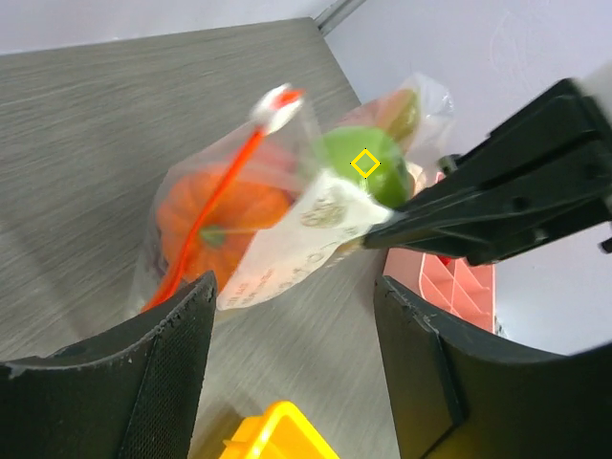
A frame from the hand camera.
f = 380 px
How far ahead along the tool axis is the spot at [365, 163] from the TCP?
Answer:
92 millimetres
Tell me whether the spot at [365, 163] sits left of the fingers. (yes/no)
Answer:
no
